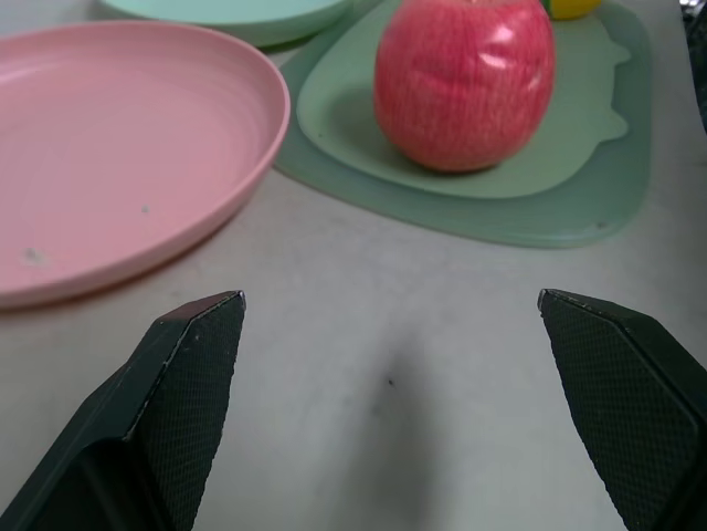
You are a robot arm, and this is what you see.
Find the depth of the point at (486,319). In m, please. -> 0.16 m
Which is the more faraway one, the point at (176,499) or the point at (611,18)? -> The point at (611,18)
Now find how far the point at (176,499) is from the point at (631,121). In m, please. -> 0.27 m
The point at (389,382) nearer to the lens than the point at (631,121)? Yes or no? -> Yes
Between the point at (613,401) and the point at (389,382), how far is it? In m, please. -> 0.08 m
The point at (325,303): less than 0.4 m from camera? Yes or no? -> Yes
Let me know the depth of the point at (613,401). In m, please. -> 0.07 m
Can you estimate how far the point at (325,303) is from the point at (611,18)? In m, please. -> 0.33 m
